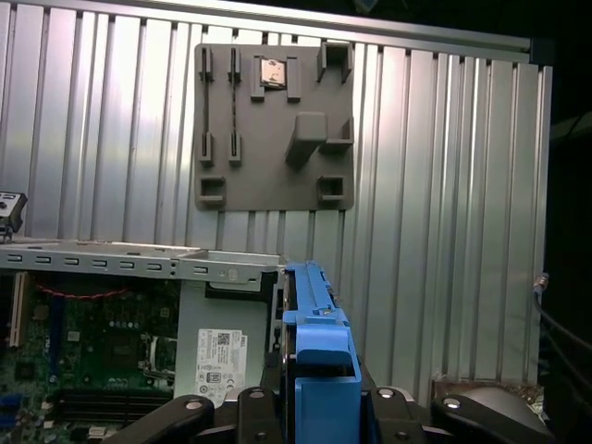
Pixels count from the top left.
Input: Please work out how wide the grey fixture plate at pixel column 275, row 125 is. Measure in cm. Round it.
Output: 20 cm.
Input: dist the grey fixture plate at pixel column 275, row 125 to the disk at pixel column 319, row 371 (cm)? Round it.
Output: 40 cm.
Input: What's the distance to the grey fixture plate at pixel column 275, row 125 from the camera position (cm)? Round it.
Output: 48 cm.
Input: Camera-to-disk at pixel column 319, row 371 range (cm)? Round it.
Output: 12 cm.
